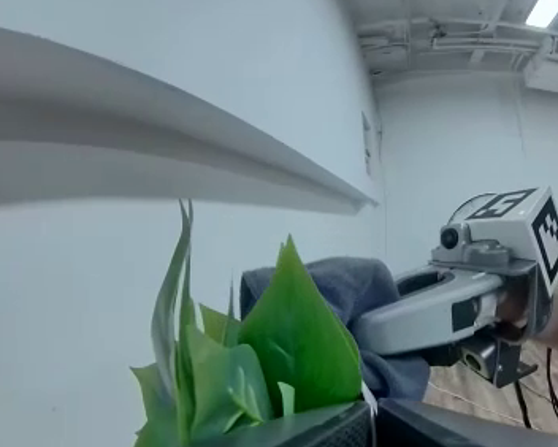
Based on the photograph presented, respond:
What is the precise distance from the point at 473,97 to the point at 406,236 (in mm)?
1853

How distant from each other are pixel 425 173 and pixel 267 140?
2.37 m

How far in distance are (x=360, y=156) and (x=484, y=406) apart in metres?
2.06

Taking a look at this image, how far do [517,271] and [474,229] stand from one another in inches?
2.11

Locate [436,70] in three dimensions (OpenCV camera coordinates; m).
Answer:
(1.659, -1.975, 2.344)

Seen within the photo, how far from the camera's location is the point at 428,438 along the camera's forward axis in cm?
4.4

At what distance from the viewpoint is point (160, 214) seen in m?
0.55

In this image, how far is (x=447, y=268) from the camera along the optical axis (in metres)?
0.15

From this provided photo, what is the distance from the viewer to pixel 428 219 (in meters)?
2.31

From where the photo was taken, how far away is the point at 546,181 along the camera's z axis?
1.54 metres

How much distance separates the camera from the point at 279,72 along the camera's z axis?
738 mm

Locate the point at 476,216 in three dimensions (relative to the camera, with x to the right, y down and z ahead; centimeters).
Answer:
(15.0, -1.4, 14.7)

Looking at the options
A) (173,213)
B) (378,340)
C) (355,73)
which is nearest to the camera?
(378,340)

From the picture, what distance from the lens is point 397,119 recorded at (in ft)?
8.65

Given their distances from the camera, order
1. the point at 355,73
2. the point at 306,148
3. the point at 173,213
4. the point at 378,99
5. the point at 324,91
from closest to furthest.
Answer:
the point at 173,213, the point at 306,148, the point at 324,91, the point at 355,73, the point at 378,99

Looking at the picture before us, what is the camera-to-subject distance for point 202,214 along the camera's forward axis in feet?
2.15

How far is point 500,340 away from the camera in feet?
0.34

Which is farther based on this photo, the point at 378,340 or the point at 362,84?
the point at 362,84

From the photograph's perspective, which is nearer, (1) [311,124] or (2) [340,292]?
(2) [340,292]

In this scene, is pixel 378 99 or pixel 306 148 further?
pixel 378 99

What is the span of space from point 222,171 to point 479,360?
74.0 centimetres

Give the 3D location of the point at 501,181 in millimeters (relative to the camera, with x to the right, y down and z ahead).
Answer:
(2252, -612, 1855)

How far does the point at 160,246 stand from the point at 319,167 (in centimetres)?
68.4
